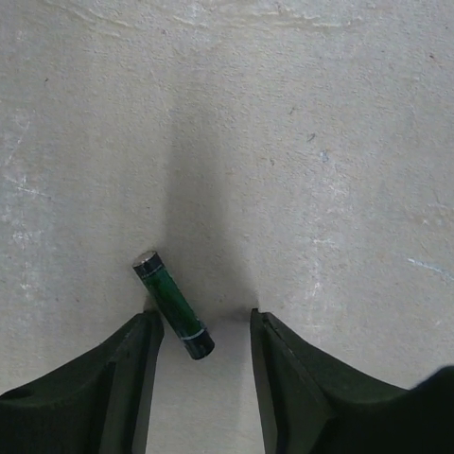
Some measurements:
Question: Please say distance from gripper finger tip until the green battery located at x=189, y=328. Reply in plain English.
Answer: Straight-line range from the fingertips to the green battery located at x=189, y=328: 1.0 cm.

